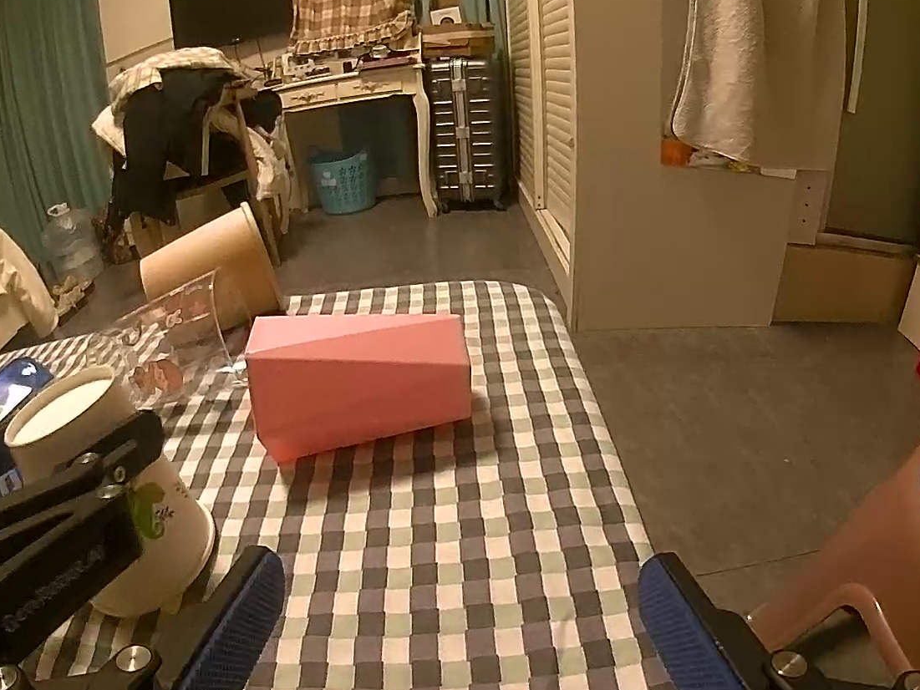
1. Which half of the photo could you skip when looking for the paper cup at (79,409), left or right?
Right.
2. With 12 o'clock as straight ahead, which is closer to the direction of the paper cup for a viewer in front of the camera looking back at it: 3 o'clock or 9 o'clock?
3 o'clock.
